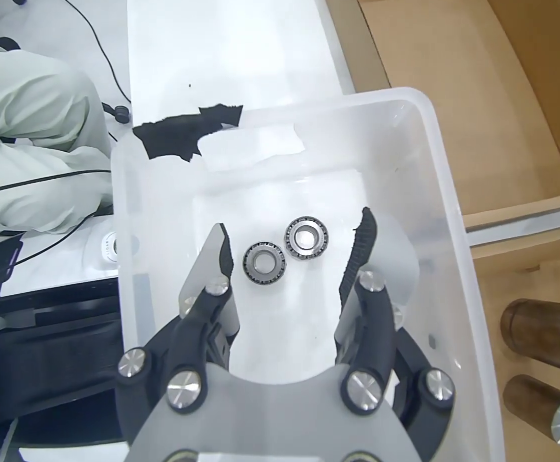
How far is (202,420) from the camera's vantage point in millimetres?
54

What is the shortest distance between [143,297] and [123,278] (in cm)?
1.6

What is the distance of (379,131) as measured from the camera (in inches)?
6.70

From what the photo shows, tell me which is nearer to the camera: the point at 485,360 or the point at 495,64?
the point at 485,360

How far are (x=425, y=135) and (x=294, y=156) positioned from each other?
0.095 meters

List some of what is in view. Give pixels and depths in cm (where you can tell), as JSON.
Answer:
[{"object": "large cylinder", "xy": [548, 334]}, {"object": "bin", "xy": [443, 182], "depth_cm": 12.9}, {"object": "bearing", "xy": [264, 262], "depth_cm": 21.5}, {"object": "smooth white table", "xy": [222, 36], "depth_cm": 25.8}]

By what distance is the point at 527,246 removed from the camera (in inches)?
5.69

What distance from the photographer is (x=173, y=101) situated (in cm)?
25.1

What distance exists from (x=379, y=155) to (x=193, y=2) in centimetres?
29.1

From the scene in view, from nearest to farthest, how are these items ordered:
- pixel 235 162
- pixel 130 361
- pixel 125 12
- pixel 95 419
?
pixel 130 361, pixel 235 162, pixel 95 419, pixel 125 12

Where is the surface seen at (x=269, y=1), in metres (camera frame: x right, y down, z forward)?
(-0.013, -0.269, 0.260)

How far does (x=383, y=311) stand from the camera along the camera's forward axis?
7.6 cm

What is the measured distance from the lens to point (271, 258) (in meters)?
0.214

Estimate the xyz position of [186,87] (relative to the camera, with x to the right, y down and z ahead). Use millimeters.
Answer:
(-101, -154, 252)

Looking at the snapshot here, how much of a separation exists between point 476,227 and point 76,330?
69.8 centimetres

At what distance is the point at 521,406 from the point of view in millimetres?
175

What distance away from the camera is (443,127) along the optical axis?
225mm

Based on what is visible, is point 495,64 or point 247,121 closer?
point 247,121
